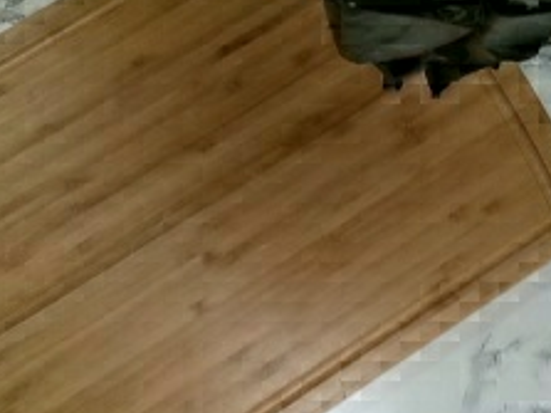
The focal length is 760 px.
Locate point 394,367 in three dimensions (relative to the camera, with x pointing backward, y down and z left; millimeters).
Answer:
(-437, 92, -68)

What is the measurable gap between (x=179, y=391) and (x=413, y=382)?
13.6 centimetres

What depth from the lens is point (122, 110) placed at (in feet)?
1.513

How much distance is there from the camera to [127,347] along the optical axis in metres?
0.434

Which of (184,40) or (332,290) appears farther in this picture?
(184,40)

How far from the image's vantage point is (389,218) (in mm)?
447

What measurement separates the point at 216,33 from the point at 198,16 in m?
0.016

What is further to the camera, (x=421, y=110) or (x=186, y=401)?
(x=421, y=110)

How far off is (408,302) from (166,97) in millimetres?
189

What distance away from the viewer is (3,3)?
1.629 feet

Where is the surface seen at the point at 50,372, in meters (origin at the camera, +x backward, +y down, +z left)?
(-0.433, 0.094, 0.127)

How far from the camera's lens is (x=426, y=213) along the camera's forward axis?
0.447 meters

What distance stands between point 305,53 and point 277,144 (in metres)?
0.060

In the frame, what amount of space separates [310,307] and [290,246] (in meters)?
0.038

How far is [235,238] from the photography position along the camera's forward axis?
0.445 metres

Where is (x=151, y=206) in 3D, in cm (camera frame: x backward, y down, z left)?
(-44.9, 0.0, 7.3)

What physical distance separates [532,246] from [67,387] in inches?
10.98

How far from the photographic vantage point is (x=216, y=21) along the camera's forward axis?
18.58 inches

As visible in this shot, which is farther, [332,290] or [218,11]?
[218,11]

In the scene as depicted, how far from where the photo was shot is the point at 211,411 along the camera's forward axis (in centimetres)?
42.9

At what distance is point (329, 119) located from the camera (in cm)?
45.8
